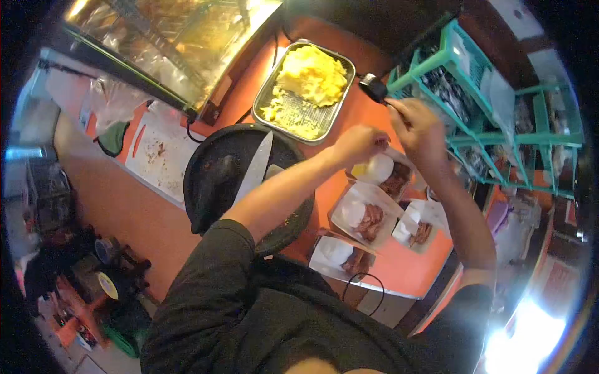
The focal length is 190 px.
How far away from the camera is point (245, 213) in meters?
0.298

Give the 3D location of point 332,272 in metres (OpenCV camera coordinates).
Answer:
(0.109, 0.249, 0.545)

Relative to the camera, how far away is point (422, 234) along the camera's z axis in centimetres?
54.8

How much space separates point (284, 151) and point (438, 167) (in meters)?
0.354

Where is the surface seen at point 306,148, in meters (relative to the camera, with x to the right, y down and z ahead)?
(0.023, -0.110, 0.481)

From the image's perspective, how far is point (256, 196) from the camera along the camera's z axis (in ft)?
0.989

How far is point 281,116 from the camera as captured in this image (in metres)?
0.507

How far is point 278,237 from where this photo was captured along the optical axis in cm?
47.5

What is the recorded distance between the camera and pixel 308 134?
51.1cm

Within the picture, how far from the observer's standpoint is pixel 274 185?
309 mm

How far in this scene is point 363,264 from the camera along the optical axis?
0.517m

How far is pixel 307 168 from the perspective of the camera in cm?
33.1

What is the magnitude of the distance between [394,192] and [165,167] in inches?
27.59

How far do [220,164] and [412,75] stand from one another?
521mm

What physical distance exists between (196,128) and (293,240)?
40.2 cm

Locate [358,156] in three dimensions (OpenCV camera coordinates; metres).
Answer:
(0.119, -0.069, 0.360)
